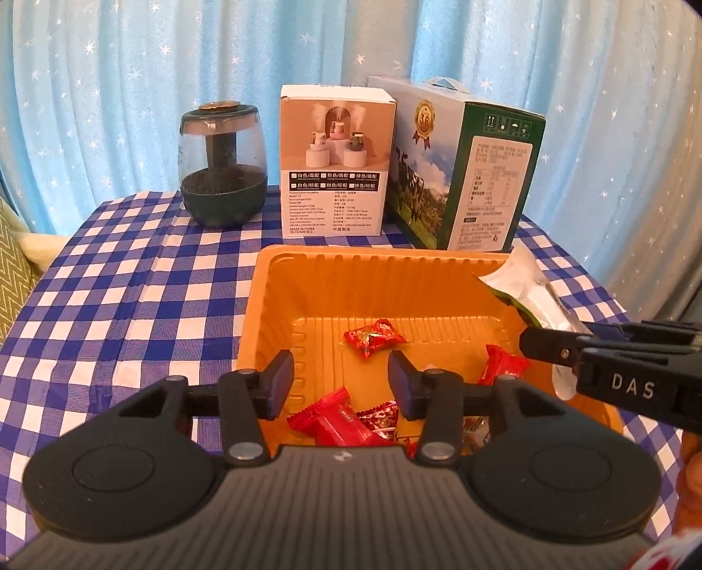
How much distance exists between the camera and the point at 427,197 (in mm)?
369

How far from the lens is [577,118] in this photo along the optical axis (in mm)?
530

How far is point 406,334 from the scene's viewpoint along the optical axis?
11.77 inches

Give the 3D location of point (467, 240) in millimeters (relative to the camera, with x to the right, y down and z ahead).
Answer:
(153, -44, 377)

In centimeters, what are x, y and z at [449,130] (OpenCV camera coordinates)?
(11.1, -15.1, 30.2)

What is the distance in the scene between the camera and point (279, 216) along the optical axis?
0.466m

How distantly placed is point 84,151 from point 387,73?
0.781m

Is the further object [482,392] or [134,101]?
[134,101]

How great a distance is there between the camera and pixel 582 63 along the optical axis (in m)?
0.450

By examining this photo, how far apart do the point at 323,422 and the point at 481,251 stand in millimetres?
300

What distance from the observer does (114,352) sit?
24.9 centimetres

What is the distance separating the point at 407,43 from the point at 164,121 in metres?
0.545

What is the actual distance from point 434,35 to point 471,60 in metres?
0.110

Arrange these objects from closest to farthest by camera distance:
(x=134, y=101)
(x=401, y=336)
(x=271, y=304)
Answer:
(x=271, y=304), (x=401, y=336), (x=134, y=101)

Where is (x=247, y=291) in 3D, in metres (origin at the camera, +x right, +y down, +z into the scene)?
(-0.100, 0.015, 0.337)

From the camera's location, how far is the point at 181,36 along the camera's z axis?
47.9cm

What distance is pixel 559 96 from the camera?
523mm

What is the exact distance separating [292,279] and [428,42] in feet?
1.928

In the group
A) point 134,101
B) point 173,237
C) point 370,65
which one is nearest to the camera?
point 173,237

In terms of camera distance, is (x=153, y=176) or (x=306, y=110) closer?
(x=306, y=110)

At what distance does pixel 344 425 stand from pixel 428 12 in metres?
0.712

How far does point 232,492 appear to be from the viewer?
1.82 inches

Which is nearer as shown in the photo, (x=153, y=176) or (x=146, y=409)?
(x=146, y=409)
